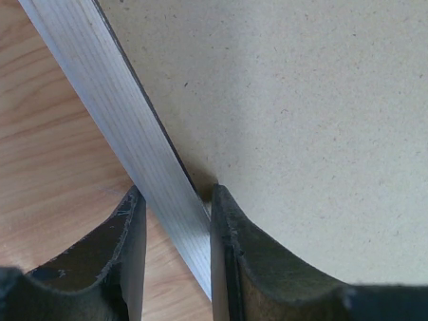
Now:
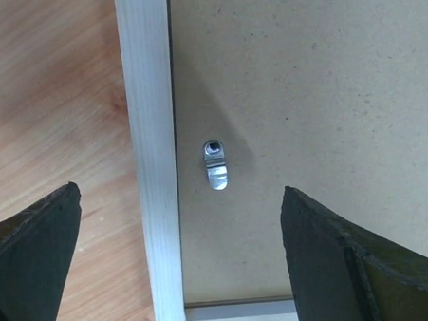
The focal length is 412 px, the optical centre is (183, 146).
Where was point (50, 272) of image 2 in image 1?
on the gripper
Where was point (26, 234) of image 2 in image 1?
on the gripper
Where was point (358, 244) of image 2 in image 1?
on the gripper
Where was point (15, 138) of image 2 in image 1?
out of view
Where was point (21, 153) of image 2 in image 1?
out of view
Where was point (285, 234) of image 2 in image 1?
on the gripper
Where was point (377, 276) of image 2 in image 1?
on the gripper
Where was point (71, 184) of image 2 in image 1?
on the gripper
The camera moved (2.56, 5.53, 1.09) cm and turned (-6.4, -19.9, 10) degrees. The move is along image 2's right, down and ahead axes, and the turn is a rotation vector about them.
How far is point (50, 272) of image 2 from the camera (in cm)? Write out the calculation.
Same point in image 1: it moves with the camera, so can't triangulate
Depth ≈ 11.4 cm
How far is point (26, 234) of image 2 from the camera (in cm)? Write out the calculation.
Same point in image 1: it moves with the camera, so can't triangulate
Depth ≈ 9.6 cm
